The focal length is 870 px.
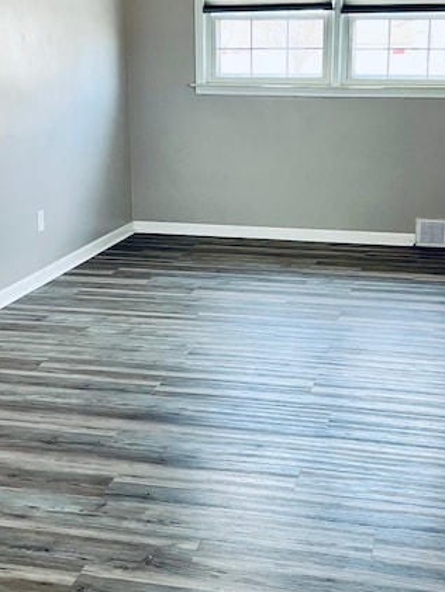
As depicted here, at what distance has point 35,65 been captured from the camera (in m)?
5.22

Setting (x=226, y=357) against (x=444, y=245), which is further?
(x=444, y=245)

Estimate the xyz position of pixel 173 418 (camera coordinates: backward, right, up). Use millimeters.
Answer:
(-3488, -191, -482)

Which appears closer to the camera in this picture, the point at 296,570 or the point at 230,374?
the point at 296,570

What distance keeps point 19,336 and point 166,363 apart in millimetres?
879

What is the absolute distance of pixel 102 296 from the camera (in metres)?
5.20

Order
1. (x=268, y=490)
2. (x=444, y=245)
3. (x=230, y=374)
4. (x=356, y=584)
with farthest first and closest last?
(x=444, y=245) > (x=230, y=374) > (x=268, y=490) > (x=356, y=584)

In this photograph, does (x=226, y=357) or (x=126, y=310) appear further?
(x=126, y=310)

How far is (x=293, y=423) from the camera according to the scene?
3436 mm

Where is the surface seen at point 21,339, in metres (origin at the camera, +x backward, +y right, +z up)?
(-4.44, -1.01, -0.22)

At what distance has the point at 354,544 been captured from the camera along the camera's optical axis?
2.63 metres

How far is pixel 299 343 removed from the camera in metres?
4.34

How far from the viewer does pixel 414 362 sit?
4084mm

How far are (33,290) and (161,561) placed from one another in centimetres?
304

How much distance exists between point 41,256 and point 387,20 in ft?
9.76

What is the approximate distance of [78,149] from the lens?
589 cm

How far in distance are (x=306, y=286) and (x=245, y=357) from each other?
53.9 inches

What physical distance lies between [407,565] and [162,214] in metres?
4.72

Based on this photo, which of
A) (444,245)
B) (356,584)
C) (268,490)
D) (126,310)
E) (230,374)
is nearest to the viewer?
(356,584)

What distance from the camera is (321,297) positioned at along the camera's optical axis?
5.16 m

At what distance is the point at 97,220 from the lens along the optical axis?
6288 millimetres

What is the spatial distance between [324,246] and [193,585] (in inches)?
168

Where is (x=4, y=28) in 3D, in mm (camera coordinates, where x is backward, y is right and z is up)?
(-4839, -1216, 1498)
